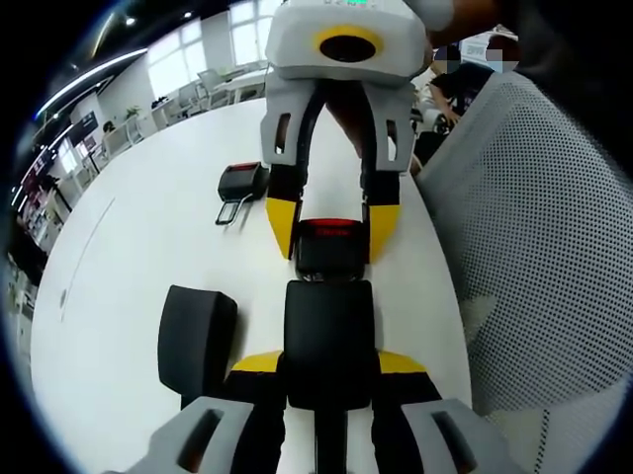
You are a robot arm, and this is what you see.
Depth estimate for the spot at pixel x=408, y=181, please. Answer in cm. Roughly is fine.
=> 23
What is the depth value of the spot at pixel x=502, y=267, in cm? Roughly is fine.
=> 14
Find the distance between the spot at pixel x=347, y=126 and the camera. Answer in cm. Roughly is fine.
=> 15
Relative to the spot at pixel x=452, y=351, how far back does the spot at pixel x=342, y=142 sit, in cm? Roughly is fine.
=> 16
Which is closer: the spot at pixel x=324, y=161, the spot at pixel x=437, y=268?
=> spot at pixel x=437, y=268
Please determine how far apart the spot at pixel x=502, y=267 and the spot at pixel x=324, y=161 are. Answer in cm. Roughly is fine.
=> 23
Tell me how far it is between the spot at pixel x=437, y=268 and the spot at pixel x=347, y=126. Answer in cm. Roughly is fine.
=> 14
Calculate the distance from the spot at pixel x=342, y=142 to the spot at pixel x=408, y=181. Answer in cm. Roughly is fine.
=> 12
